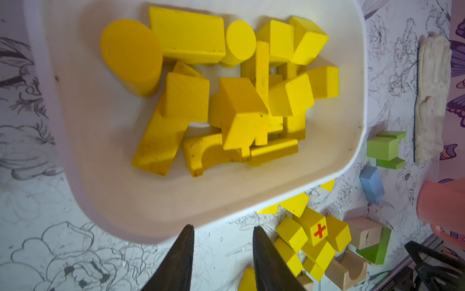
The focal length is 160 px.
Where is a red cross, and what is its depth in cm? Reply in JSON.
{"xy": [320, 228], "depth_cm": 21.1}
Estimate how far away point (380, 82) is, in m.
0.28
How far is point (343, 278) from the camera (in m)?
0.24
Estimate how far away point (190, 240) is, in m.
0.09
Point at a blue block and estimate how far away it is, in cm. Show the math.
Position in the image: (370, 177)
Opposite edges: (366, 166), (379, 203)
Size in pixels = √((379 - 366)² + (203 - 166)²) = 39 px
Real size ≈ 6.6 cm
Depth = focal length × real size / size in pixels = 160 × 6.6 / 39 = 27.1 cm
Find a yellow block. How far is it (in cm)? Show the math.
Position in the image: (129, 44)
Opposite edges: (114, 73), (157, 37)
Size in pixels = √((157 - 114)² + (73 - 37)²) = 56 px
Real size ≈ 2.9 cm
Depth = focal length × real size / size in pixels = 160 × 2.9 / 56 = 8.3 cm
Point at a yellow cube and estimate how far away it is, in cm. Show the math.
Position in the image: (310, 37)
Opposite edges: (294, 41), (327, 40)
Size in pixels = √((327 - 294)² + (41 - 40)²) = 33 px
Real size ≈ 3.2 cm
Depth = focal length × real size / size in pixels = 160 × 3.2 / 33 = 15.5 cm
